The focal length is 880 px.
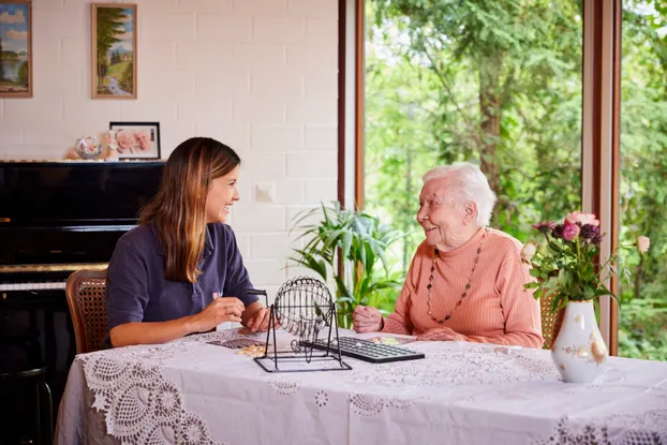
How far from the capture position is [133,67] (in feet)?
14.8

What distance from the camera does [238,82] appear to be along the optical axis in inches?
182

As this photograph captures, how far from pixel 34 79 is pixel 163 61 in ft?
2.13

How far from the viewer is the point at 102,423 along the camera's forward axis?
6.93ft

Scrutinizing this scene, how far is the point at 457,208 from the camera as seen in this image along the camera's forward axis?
109 inches

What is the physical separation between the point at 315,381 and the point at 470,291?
0.90 m

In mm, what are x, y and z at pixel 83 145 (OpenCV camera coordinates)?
(-1233, -380, 4336)

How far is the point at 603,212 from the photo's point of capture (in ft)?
12.7

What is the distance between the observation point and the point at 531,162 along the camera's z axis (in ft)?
13.6

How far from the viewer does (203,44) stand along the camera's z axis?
4.59 metres

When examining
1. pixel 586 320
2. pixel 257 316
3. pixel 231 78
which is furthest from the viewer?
pixel 231 78

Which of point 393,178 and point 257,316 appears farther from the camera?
point 393,178

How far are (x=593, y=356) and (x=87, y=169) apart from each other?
10.1 ft

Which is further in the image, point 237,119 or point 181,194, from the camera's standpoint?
point 237,119

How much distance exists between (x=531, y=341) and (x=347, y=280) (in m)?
2.32

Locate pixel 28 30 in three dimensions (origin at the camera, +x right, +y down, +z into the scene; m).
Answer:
(-1.54, -0.97, 4.44)

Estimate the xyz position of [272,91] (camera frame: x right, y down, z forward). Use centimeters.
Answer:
(-32, -69, 464)

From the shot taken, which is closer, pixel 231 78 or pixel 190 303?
pixel 190 303

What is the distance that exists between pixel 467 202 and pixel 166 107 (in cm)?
226

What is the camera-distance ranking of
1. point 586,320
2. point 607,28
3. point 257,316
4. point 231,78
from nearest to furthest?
point 586,320, point 257,316, point 607,28, point 231,78

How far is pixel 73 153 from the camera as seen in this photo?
4480mm

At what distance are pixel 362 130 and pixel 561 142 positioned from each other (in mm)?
1199

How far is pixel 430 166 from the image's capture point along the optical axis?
4.58 m
